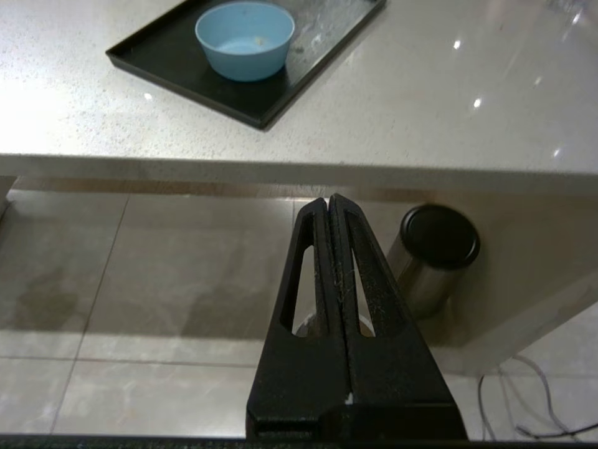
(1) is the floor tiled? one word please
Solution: yes
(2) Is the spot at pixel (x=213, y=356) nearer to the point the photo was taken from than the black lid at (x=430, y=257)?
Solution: no
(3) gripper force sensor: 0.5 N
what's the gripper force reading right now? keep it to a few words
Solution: 0.5 N
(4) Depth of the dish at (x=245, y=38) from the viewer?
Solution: Around 0.555 m.
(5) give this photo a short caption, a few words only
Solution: robot gripper by a speckled countertop
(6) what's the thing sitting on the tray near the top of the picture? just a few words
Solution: a light blue bowl
